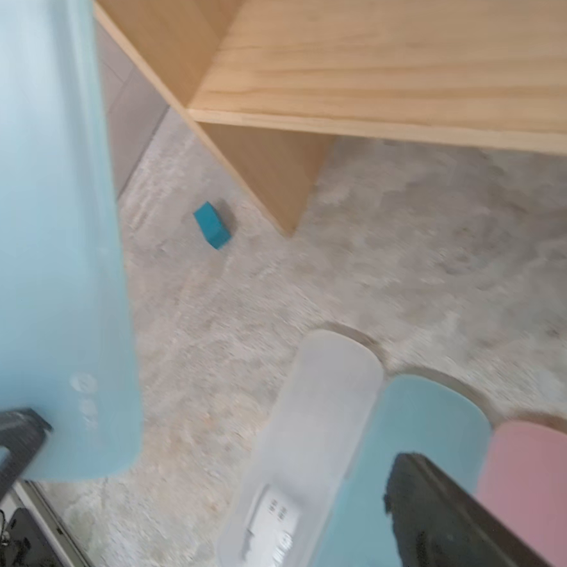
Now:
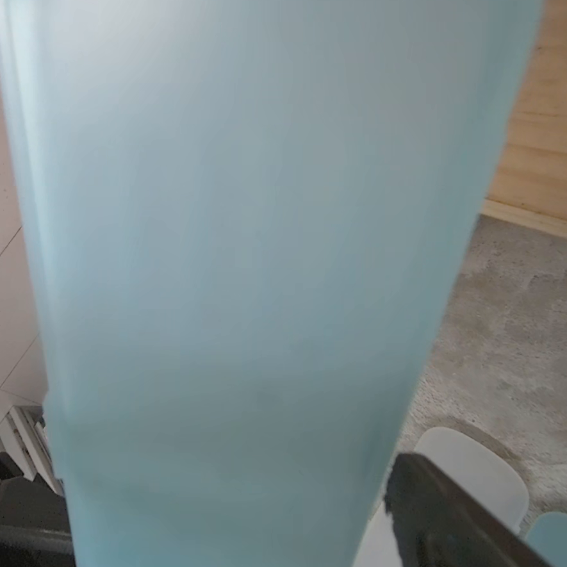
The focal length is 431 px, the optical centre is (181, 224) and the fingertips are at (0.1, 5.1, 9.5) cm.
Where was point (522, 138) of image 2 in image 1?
[296, 63]
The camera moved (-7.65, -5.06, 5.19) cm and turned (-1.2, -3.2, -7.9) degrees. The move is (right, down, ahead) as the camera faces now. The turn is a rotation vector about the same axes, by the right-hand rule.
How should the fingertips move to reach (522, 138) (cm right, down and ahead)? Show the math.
In image 1: (296, 63)
Lens distortion: small
Without the rotation = (296, 63) rotated by (1.2, 3.2, 7.9) degrees = (346, 69)
Shift in x = 346 - 522 = -176 px
Pixels from centre = 346 - 181 = 165 px
Depth = (focal length · move right - pixels from centre · move ahead) / shift = (431 · (-7.65) - 165 · 5.19) / (-176) = (-3297.15 - 856.35) / (-176) = -4153.5 / (-176) = 23.6 cm
Right of the camera ≈ 18.7 cm
Down from the camera ≈ -4.4 cm
From the fingertips = (right, down, depth) - fingertips = (18.7, -4.4, 23.6) - (0.1, 5.1, 9.5) = (18.6, -9.5, 14.1) cm
Would closing now pinch that exact spot? no
